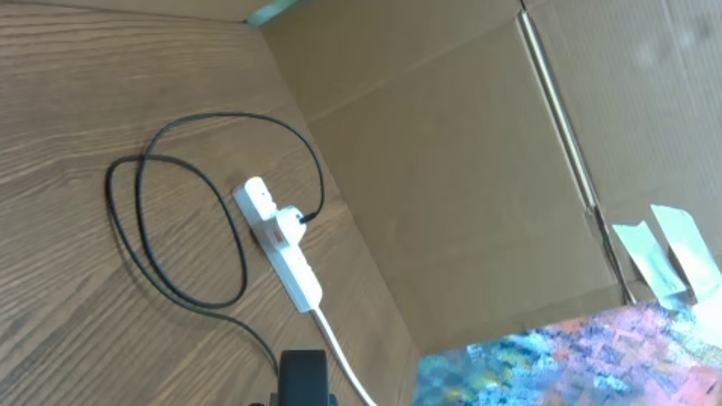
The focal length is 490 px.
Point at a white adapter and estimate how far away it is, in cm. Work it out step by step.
Location: (278, 227)
Opposite edges: (252, 178), (320, 299)
Apparent span = √((320 − 252)² + (299 − 178)²) = 139 px
Physical span ≈ 20.3 cm
Depth = focal length × physical span / apparent span = 490 × 20.3 / 139 = 71.6 cm
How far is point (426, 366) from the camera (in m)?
1.151
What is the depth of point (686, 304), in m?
0.933
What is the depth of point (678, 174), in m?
0.852
